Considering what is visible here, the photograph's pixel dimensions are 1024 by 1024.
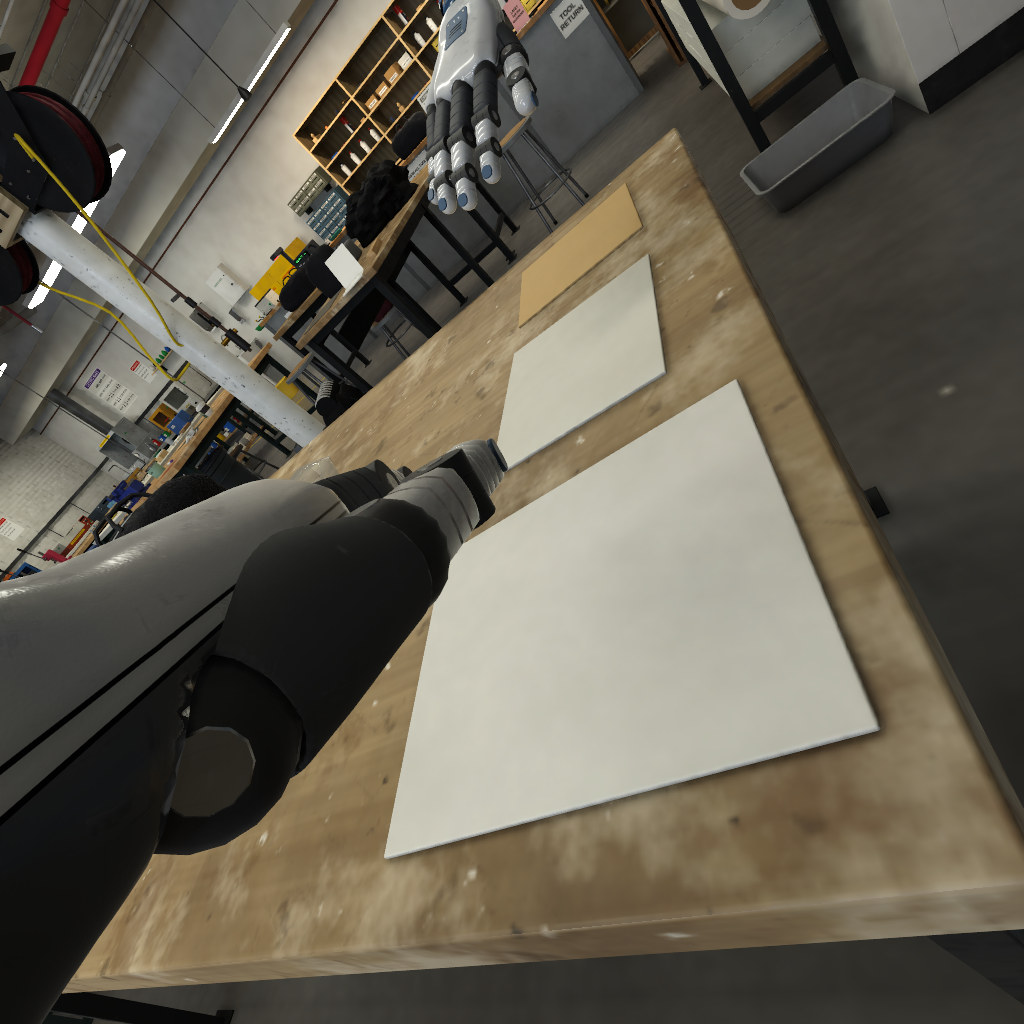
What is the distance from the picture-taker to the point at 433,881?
34.2 centimetres

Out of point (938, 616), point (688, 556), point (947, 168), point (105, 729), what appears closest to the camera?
point (105, 729)

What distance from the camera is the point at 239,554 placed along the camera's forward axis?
11.2 centimetres

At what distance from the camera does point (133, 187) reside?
736.0cm

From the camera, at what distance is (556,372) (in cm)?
63.5

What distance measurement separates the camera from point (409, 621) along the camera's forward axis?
0.135 metres

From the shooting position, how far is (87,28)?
621.3 cm

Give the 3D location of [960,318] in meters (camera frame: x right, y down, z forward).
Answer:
(1.057, -0.456, 1.404)

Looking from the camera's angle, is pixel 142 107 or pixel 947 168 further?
pixel 142 107

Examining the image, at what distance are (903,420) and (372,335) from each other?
20.481ft

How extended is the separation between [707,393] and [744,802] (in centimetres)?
28.4

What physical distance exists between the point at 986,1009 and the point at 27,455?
13723 millimetres

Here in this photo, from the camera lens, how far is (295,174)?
7.596m

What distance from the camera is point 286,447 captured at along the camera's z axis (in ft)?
21.747

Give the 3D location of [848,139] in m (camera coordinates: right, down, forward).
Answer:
(1.154, -1.278, 2.043)

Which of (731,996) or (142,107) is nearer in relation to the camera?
(731,996)

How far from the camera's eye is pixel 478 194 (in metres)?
5.668

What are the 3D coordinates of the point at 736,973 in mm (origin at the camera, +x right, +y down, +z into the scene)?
(358, 736, 950)

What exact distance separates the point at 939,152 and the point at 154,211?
860.6 centimetres

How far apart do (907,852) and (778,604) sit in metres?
0.112

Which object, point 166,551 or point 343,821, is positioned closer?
point 166,551

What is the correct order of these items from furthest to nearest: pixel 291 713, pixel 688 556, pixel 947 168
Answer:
pixel 947 168 → pixel 688 556 → pixel 291 713

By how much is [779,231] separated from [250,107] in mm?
7462
